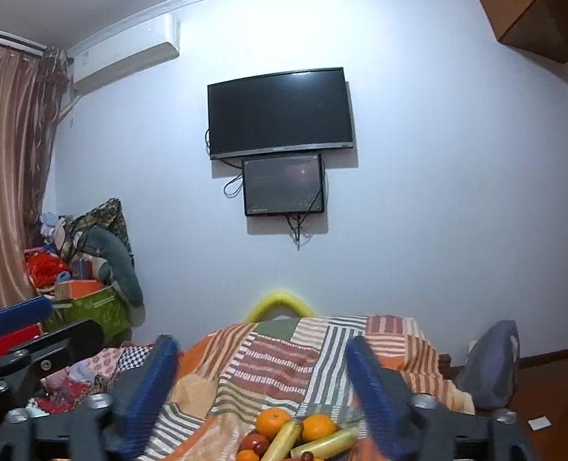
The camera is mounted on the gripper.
depth of the bag at (490, 365)
(A) 1.1 metres
(B) 1.9 metres
(C) 3.2 metres

A

depth of point (209, 225)
(A) 0.9 metres
(B) 1.6 metres

B

please estimate depth for point (216, 69)
(A) 0.7 metres
(B) 0.3 metres
(C) 1.5 metres
(D) 3.3 metres

C

